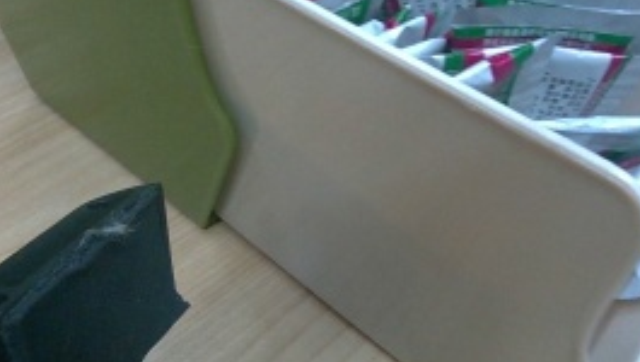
The range from the camera to the spot at (x=414, y=37) is 0.168 m.
From the viewpoint of this photo, the spot at (x=585, y=271) is 0.082 m away.
From the look of it, the spot at (x=549, y=281) is 0.089 m from the camera.
Between the spot at (x=167, y=112) and the spot at (x=445, y=179), the one more in the foreground is the spot at (x=445, y=179).
Looking through the camera, the spot at (x=201, y=310) is about 0.185 m away.
From the lens, the spot at (x=305, y=196) is about 0.147 m away.
The direct distance between the spot at (x=201, y=310) and the spot at (x=305, y=196) works out to 0.066 m.
